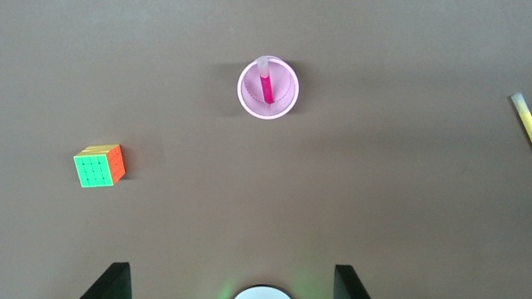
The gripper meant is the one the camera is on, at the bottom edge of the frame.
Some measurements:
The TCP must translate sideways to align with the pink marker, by 2.2 cm to the right.
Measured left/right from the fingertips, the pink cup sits 1.3 cm to the right.
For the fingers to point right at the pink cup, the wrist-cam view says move up.
